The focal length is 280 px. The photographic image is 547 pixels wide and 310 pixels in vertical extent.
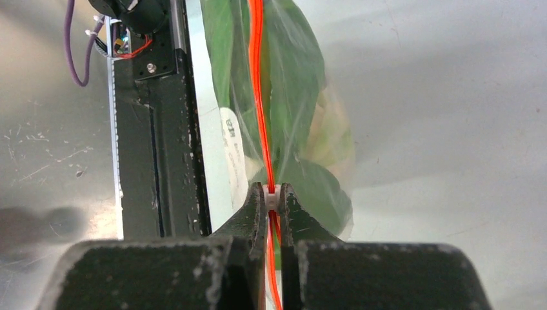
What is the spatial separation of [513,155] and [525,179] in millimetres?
33

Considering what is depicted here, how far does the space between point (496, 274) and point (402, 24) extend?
1.145ft

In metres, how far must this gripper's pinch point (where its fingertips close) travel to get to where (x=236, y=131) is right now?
0.039

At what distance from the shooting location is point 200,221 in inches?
15.46

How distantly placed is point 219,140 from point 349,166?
0.191 metres

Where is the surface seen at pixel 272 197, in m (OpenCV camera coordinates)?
(-0.001, 0.018, 0.121)

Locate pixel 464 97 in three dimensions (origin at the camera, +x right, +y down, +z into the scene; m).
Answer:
(0.254, -0.079, 0.370)

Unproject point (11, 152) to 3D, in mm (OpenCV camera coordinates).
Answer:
(-435, -6, 453)

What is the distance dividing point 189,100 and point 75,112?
0.638 ft

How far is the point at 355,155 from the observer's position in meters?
0.378

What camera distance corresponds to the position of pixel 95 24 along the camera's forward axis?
1.540ft

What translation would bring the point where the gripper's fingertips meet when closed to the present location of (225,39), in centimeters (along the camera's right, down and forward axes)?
(-2.9, -8.5, 1.0)

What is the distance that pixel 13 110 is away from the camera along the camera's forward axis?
466 millimetres

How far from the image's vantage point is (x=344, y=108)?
1.280 feet

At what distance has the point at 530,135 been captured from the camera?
1.152ft

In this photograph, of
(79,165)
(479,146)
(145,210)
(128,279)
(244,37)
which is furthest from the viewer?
(79,165)

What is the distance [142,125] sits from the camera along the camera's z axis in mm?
425

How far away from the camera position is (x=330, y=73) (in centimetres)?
40.1

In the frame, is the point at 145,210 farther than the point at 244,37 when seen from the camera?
Yes

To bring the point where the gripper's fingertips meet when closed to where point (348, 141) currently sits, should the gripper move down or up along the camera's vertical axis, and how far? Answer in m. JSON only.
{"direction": "up", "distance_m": 0.037}

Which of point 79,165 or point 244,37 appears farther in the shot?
point 79,165

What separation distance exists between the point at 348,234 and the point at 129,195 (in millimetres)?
319

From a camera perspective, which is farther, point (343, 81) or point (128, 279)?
point (343, 81)

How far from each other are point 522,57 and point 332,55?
25.0 centimetres

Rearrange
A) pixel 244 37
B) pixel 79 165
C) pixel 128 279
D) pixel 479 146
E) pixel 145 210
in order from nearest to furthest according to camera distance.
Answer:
pixel 128 279 → pixel 244 37 → pixel 479 146 → pixel 145 210 → pixel 79 165

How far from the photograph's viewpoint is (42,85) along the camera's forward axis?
466 millimetres

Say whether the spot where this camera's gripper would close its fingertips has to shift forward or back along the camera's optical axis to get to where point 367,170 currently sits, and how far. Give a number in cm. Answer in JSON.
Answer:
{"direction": "forward", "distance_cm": 22.3}
